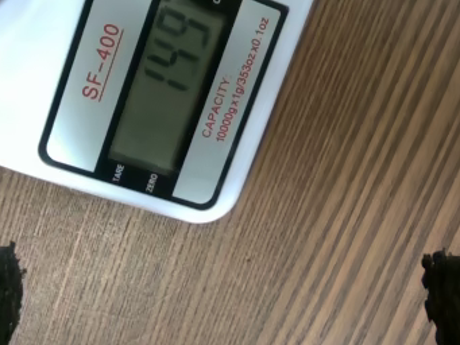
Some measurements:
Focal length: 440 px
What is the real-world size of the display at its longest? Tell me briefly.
Best guess, 5.1 cm.

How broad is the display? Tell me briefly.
Somewhere near 1.9 cm.

